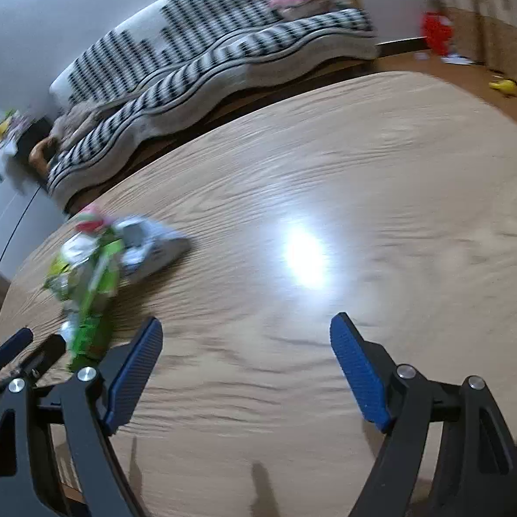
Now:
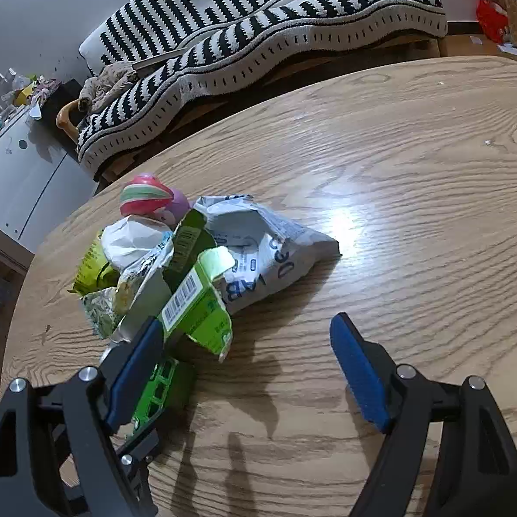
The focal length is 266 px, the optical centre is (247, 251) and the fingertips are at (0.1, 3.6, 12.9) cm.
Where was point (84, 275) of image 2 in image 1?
[51, 272]
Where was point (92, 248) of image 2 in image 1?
[57, 258]
